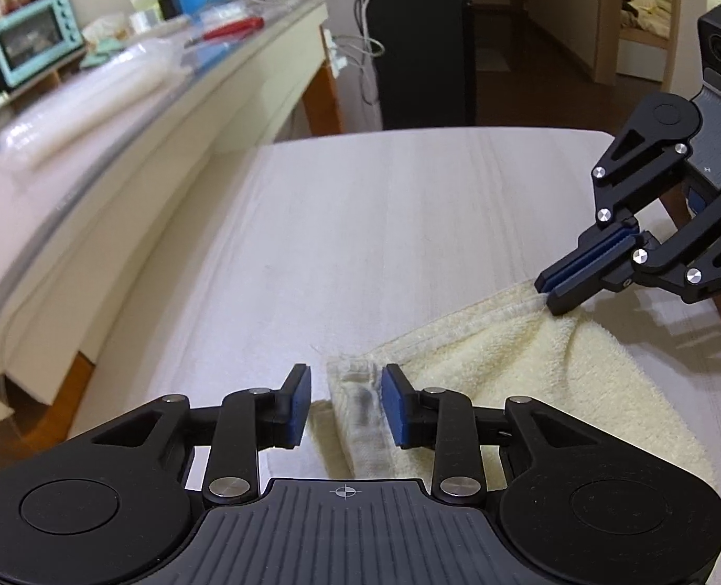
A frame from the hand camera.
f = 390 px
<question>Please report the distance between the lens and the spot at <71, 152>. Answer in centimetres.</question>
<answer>22.7 centimetres</answer>
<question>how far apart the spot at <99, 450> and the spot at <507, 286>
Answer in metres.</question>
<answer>0.200 metres</answer>
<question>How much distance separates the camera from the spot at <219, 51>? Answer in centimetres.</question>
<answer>35.2 centimetres</answer>
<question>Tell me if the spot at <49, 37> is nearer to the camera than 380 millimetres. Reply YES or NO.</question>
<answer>NO</answer>
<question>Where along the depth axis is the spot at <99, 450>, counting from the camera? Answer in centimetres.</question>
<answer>5.9 centimetres</answer>
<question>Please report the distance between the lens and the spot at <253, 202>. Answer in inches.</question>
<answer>11.5 inches</answer>
